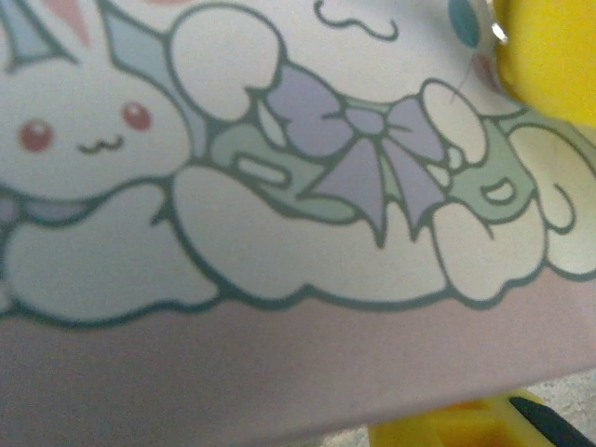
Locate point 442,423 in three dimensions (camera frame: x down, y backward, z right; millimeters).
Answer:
(31, -56, 22)

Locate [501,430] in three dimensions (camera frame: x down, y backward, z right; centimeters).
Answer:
(3.1, -5.5, 3.0)

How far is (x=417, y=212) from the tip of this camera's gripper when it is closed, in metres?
0.065

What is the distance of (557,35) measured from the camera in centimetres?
3.8

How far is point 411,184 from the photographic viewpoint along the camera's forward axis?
0.133ft

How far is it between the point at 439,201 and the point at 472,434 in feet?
0.135

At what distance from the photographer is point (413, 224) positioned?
4.0 cm

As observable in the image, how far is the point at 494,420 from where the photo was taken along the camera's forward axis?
57 millimetres

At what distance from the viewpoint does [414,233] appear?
0.130 feet

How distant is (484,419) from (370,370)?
0.112 feet

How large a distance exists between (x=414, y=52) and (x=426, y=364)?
0.035 metres

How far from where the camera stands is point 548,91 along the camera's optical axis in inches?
1.58

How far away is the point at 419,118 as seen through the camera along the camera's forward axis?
0.042 m

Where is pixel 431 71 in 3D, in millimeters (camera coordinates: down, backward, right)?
(-18, -43, 15)

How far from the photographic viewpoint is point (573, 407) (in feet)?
0.477

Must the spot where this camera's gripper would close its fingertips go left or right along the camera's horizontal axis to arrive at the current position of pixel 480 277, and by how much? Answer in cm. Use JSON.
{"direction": "right", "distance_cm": 1.9}

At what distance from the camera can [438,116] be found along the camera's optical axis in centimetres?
4.3

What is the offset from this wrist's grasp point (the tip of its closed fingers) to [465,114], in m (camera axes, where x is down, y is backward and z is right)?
(-0.048, 0.048, 0.019)
